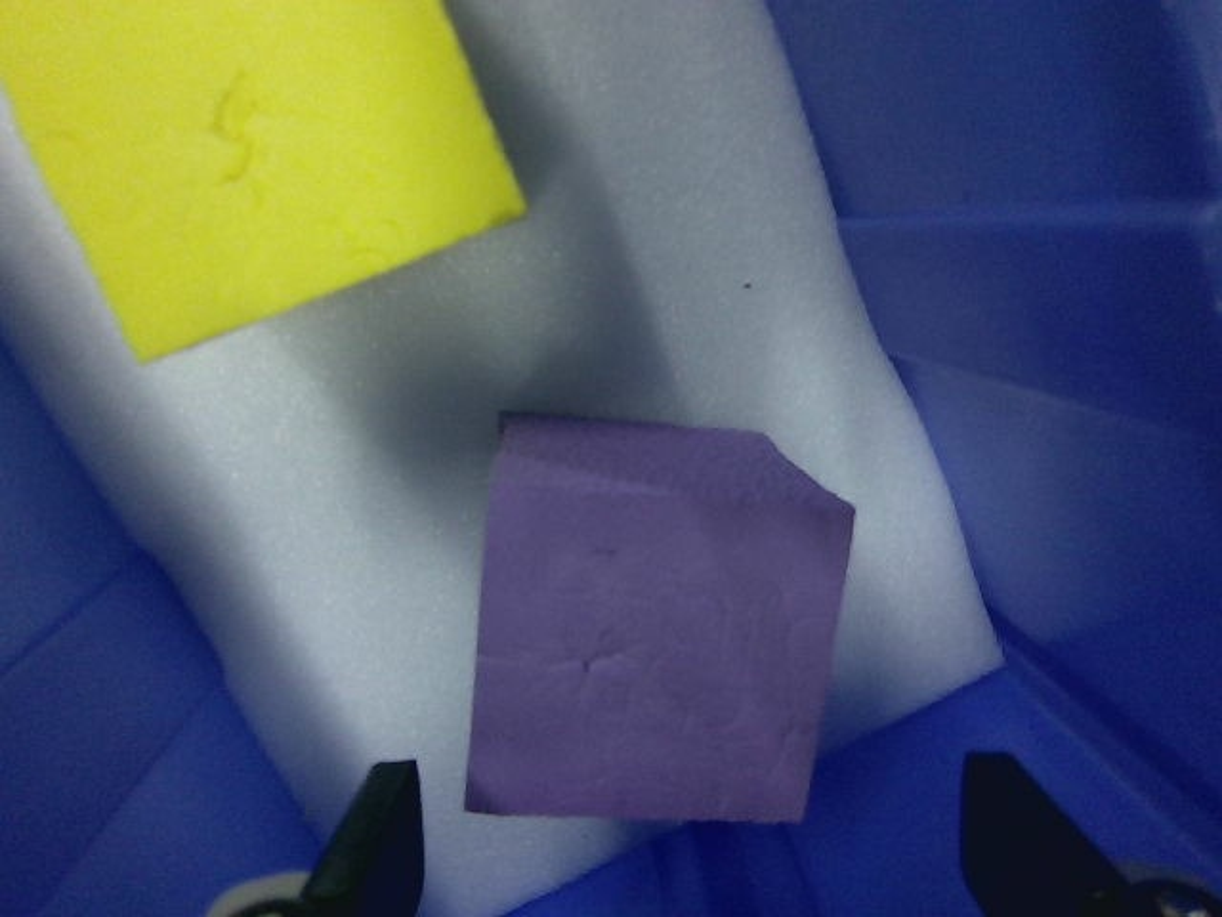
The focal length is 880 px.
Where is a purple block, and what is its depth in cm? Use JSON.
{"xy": [650, 623], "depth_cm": 14.5}
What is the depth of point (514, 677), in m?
0.146
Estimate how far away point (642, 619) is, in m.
0.145
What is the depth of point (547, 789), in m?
0.150
